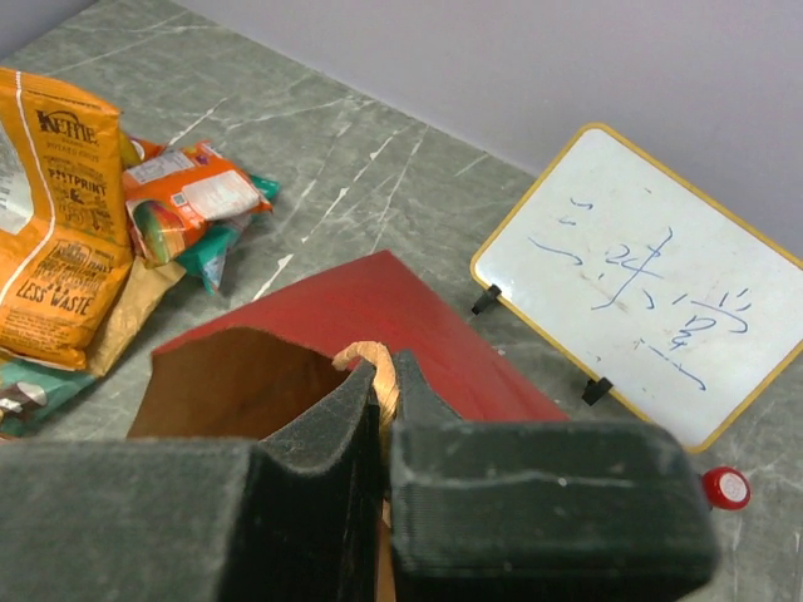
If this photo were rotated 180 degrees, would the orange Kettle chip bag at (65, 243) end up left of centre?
no

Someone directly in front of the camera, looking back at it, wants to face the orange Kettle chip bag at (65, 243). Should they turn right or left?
right

